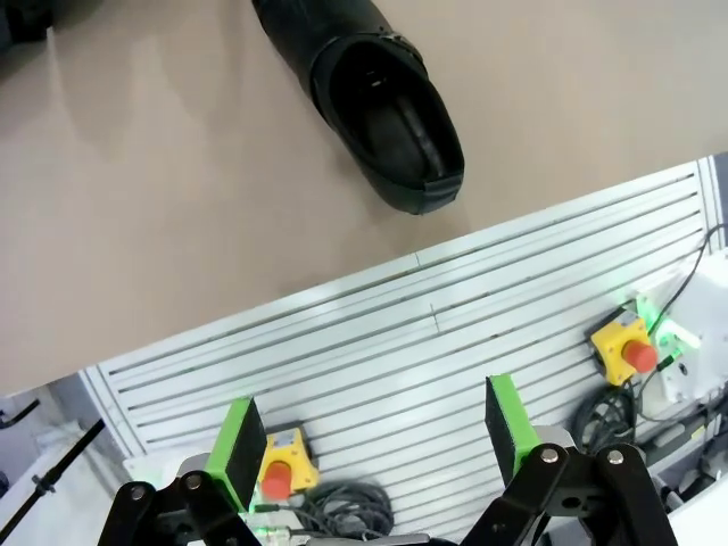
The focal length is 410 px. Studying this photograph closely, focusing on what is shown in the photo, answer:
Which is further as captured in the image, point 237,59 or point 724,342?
point 724,342

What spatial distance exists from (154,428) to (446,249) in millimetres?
492

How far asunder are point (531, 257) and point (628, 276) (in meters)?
0.167

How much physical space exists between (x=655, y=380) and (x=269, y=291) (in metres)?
0.601

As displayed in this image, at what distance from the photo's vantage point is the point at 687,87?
12.84 inches

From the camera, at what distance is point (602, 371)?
53.1cm

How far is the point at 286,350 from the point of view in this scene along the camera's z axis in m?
0.517

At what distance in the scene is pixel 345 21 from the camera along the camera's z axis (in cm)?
23.9

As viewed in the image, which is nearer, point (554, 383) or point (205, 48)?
point (205, 48)

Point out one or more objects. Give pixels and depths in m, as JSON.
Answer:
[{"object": "table", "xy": [172, 226], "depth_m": 0.336}]

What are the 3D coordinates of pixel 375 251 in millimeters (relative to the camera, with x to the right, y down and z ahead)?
(6, -25, 353)

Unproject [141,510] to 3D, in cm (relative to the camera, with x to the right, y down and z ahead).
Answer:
(-6.0, 6.0, 8.5)

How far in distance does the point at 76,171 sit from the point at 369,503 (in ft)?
1.883

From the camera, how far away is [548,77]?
1.060ft

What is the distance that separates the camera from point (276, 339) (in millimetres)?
514

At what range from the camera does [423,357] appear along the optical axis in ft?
1.734

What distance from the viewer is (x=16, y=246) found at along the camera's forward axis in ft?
1.074

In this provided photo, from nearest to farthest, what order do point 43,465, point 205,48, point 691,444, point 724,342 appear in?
point 205,48, point 724,342, point 691,444, point 43,465
